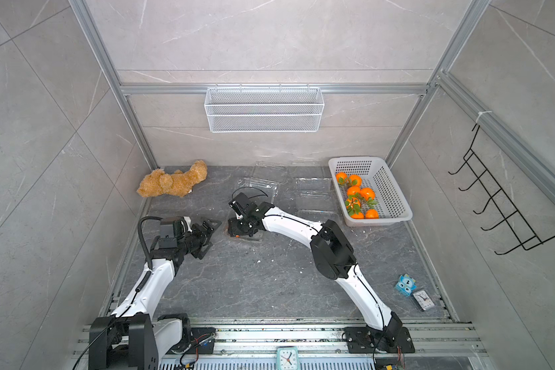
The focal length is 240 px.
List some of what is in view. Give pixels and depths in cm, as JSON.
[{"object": "orange in far container", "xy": [370, 213], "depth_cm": 98.4}, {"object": "white plastic basket", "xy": [367, 192], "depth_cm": 104.8}, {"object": "small white square clock", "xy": [419, 295], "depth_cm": 81.9}, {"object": "brown teddy bear", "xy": [159, 181], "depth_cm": 98.8}]
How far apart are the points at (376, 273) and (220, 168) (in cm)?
82.7
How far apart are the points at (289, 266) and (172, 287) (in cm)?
43.1
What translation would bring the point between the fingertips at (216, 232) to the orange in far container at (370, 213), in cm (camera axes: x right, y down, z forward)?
60.2, -5.3, 12.3
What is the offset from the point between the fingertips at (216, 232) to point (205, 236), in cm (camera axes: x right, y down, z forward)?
-1.5, -0.7, -11.1
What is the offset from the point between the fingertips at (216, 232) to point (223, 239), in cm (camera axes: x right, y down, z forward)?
0.8, 4.8, 11.4
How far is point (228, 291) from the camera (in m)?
0.849
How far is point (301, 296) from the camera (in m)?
0.839
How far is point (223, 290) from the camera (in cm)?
85.0
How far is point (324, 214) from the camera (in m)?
1.012
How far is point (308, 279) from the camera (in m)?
0.875
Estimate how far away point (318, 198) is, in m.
1.113
